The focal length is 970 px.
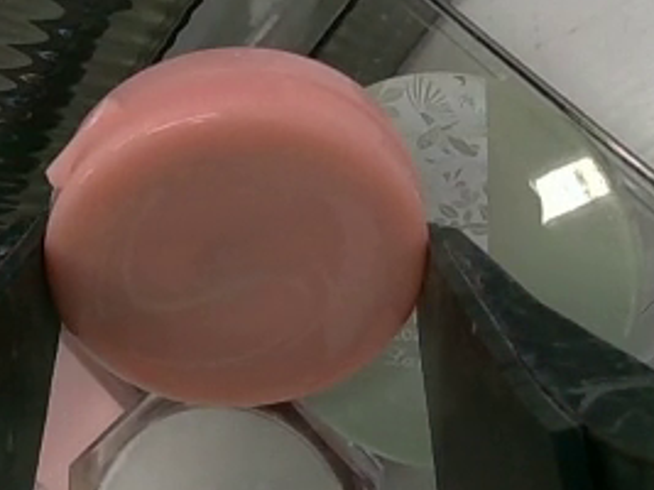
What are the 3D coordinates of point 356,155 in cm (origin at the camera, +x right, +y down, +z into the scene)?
(0.4, -1.2, 12.8)

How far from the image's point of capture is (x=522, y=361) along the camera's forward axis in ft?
0.304

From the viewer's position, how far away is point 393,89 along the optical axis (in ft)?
0.623

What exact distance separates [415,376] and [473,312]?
8.3 cm

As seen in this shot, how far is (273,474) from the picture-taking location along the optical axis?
0.197m

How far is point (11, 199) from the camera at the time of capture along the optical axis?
0.646 ft

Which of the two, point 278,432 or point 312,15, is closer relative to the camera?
point 278,432

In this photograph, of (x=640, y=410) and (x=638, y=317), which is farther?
(x=638, y=317)

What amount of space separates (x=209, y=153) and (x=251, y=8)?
97 millimetres

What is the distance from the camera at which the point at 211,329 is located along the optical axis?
143 millimetres

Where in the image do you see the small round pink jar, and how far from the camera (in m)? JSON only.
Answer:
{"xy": [231, 226], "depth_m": 0.132}

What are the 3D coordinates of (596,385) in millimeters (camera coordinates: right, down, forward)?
(23, 12, 86)

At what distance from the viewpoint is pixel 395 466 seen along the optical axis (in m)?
0.199

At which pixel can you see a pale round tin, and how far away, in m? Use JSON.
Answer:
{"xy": [527, 226], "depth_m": 0.180}

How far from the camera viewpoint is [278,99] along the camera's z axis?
12.5cm

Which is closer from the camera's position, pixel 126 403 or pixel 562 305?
pixel 562 305

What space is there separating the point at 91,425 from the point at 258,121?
0.136 m

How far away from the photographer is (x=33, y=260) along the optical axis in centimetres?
12.6
